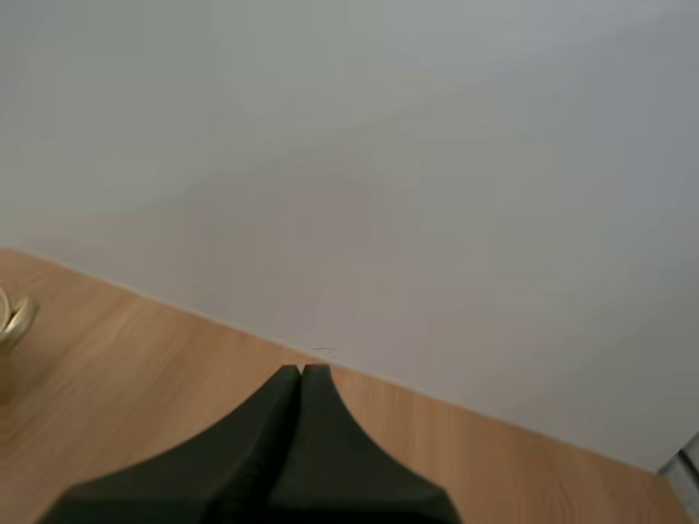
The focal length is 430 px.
The 3D distance between pixel <156, 115> and pixel <428, 233> comes to 28 centimeters.
The estimated distance from pixel <452, 388> to pixel <37, 496> is 40 centimeters.
Measured from the camera, pixel <378, 409> is 47 centimeters away.
